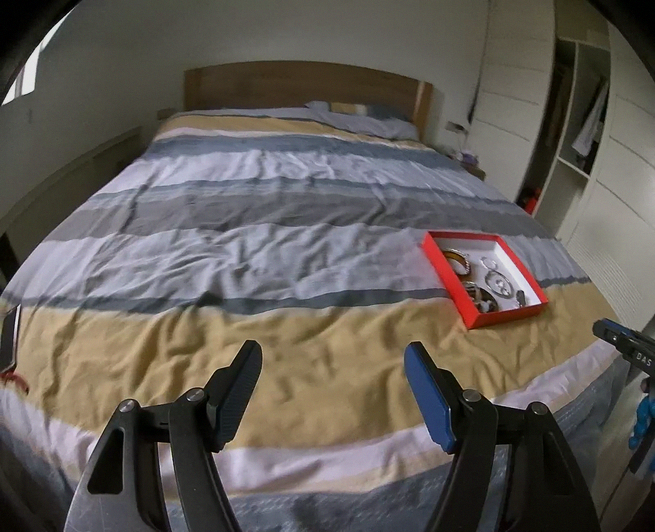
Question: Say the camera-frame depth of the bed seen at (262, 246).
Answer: About 16.1in.

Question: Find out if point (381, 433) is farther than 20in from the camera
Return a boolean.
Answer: False

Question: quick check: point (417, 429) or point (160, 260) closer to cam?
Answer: Point (417, 429) is in front.

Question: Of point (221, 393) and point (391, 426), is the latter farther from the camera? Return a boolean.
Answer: True

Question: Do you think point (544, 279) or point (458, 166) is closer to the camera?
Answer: Point (544, 279) is the nearer one.

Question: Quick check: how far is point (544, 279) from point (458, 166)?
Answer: approx 36.2in

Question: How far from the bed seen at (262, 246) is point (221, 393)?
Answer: ~13.9in

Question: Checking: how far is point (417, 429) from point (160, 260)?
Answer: It comes to 17.1in.

